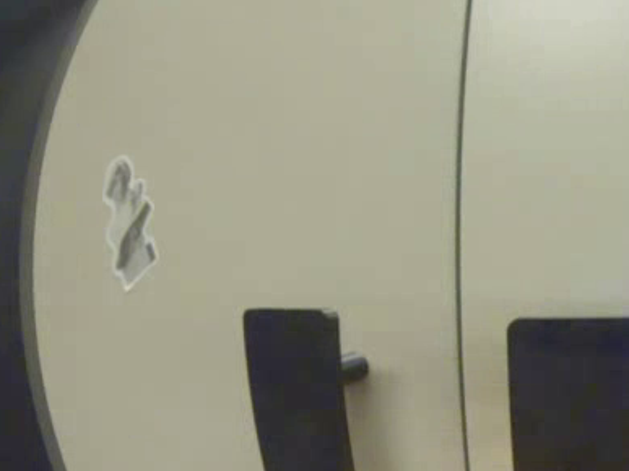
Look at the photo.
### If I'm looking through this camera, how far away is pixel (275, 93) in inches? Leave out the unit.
8.3

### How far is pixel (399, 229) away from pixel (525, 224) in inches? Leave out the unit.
1.7

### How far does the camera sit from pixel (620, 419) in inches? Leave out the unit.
3.9

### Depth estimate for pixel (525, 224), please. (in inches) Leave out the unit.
6.0

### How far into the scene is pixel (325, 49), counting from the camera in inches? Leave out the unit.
8.0

